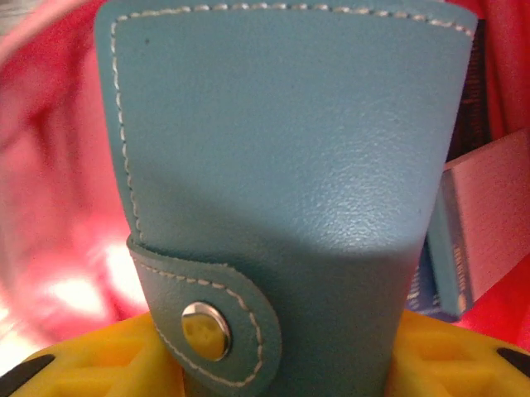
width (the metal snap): 11 millimetres
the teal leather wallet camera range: 50 millimetres
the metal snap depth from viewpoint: 56 millimetres
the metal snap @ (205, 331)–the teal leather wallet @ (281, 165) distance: 32 millimetres
